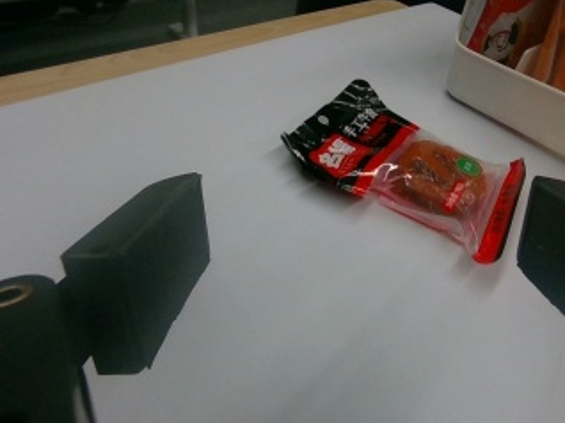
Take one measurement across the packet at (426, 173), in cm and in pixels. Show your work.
Actual size: about 15.1 cm
Opposite edges: (314, 114), (511, 217)
Size in pixels = sqrt((511 - 314)^2 + (217 - 114)^2) = 222 px
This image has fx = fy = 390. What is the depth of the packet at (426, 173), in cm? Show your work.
Distance = focal length * actual size / size in pixels = 390 * 15.1 / 222 = 26.5 cm
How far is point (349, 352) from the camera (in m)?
0.18
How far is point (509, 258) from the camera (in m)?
0.24
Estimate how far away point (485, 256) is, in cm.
21.2
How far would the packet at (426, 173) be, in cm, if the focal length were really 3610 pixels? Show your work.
Distance = focal length * actual size / size in pixels = 3610 * 15.1 / 222 = 245.5 cm
